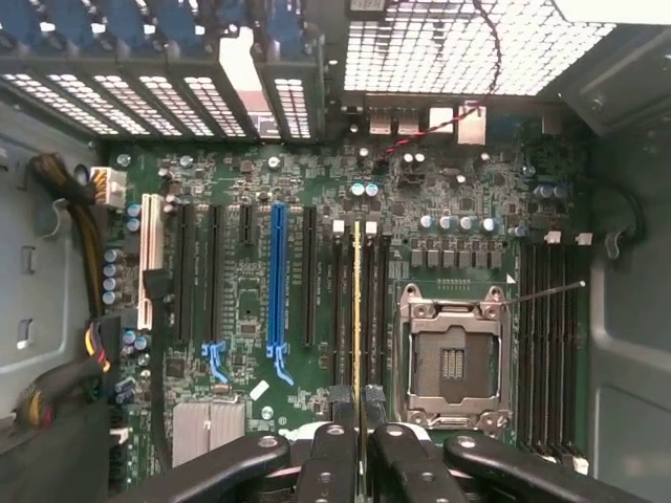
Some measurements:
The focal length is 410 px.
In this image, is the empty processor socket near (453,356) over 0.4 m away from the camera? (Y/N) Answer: N
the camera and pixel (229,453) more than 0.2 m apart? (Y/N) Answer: N
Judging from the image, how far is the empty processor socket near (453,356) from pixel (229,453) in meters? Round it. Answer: 0.21
